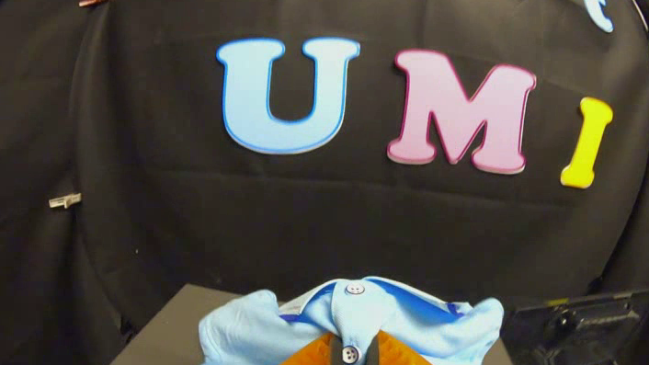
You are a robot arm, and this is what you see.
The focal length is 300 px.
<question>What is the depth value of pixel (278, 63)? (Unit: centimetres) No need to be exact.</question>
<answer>62</answer>
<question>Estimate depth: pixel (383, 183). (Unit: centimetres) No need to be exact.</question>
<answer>68</answer>
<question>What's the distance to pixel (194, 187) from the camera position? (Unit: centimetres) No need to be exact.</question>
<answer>72</answer>
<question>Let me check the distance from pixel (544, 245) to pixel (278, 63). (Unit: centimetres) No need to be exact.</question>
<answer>92</answer>
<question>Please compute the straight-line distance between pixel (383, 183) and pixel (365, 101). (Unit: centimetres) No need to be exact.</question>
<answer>22</answer>
